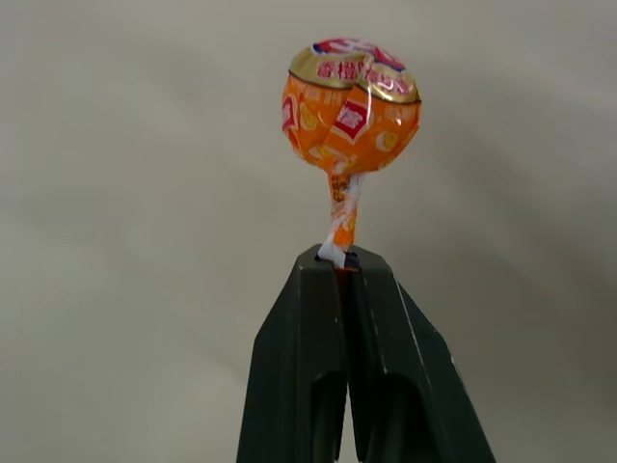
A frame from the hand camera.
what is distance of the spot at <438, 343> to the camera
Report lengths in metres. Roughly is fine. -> 0.06
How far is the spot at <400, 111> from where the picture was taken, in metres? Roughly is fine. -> 0.08
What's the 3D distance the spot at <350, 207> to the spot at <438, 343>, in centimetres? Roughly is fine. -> 4
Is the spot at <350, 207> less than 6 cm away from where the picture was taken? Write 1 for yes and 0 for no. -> 0
